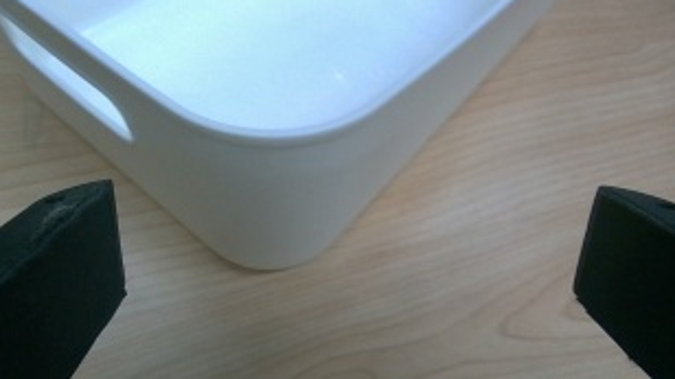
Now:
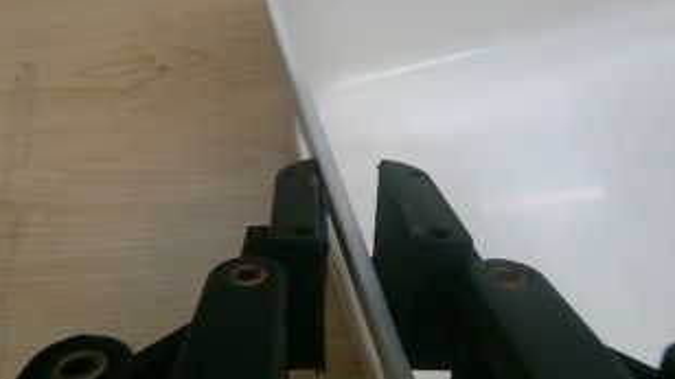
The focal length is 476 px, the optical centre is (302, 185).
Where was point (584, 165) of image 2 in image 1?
out of view
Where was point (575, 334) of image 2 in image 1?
on the gripper
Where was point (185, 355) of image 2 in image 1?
on the gripper
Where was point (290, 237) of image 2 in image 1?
on the gripper
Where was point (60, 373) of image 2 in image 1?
on the gripper
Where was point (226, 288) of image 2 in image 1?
on the gripper
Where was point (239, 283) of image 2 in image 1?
on the gripper
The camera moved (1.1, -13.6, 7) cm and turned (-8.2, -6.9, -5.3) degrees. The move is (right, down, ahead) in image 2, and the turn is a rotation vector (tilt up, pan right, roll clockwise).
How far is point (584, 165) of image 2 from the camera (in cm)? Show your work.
In image 1: out of view, so can't triangulate
Estimated depth ≈ 18.6 cm
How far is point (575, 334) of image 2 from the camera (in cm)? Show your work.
In image 1: it moves with the camera, so can't triangulate
Estimated depth ≈ 6.0 cm
